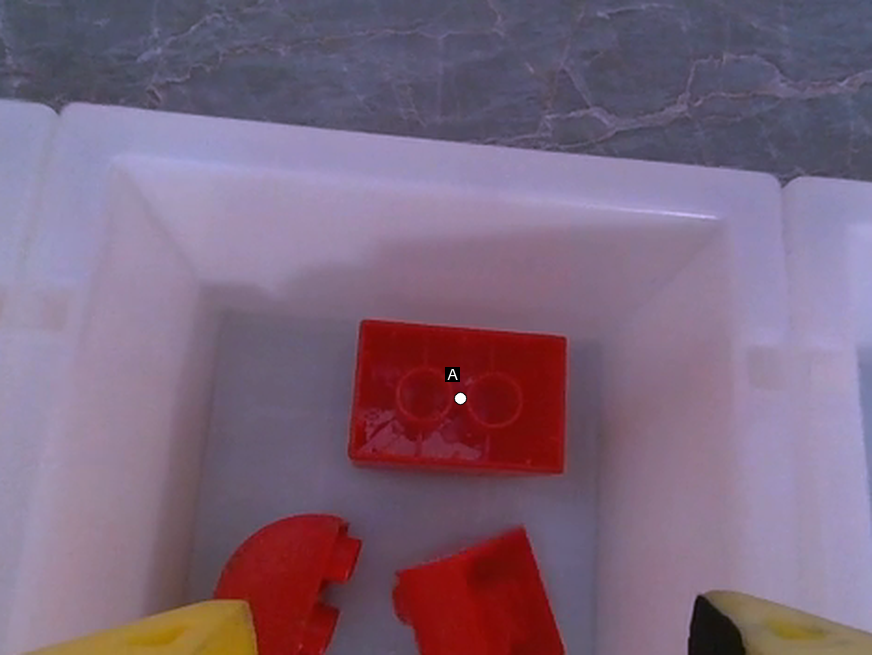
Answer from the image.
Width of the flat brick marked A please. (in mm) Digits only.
32
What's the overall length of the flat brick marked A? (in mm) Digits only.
48
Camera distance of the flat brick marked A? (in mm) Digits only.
163
